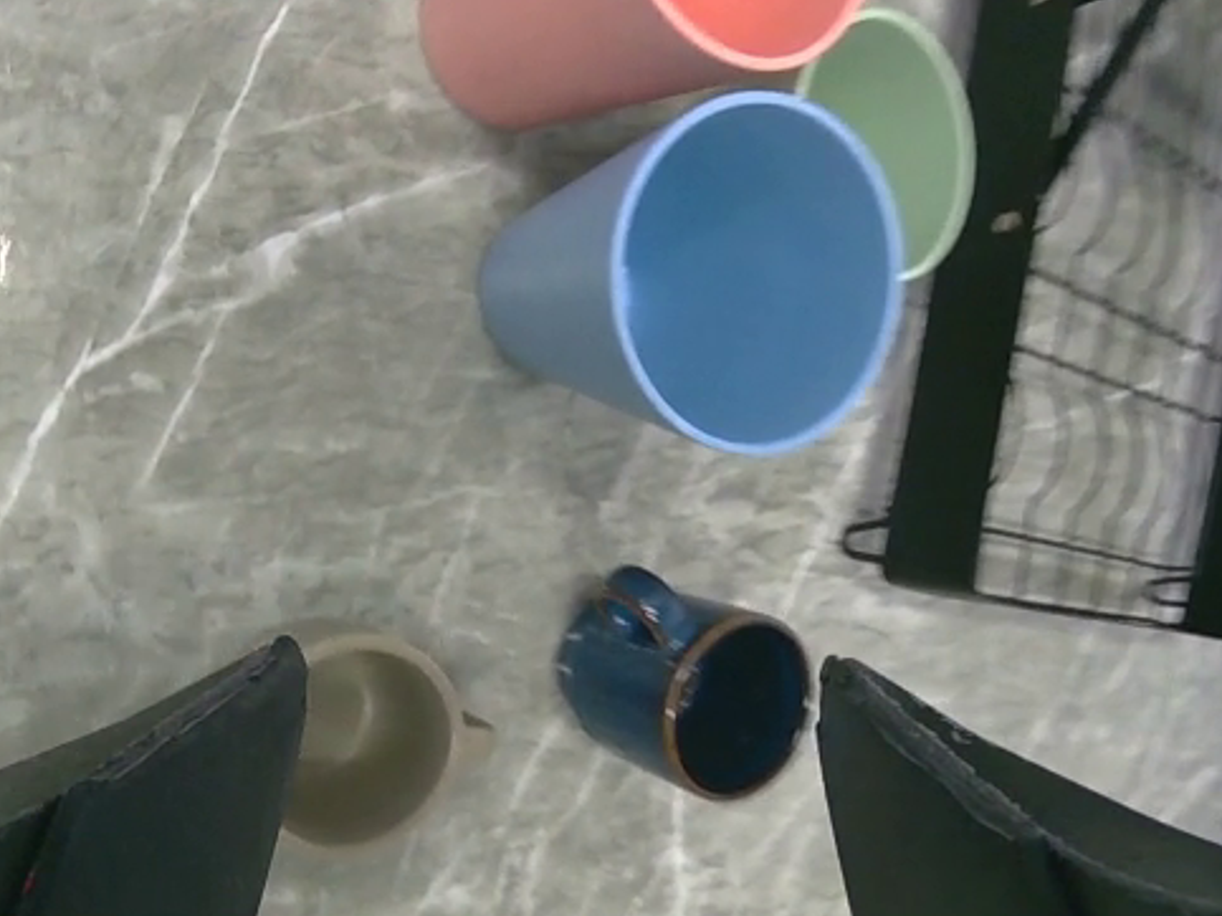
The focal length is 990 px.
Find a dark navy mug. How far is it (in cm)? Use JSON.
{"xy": [712, 712], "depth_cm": 36.8}
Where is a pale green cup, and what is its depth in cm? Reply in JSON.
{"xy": [886, 79], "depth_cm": 31.3}
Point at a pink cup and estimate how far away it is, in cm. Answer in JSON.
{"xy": [542, 31], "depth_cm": 26.4}
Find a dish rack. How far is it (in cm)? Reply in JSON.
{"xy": [1139, 294], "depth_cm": 56.3}
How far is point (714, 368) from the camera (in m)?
0.297
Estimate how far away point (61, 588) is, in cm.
28.6
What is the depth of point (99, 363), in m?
0.284
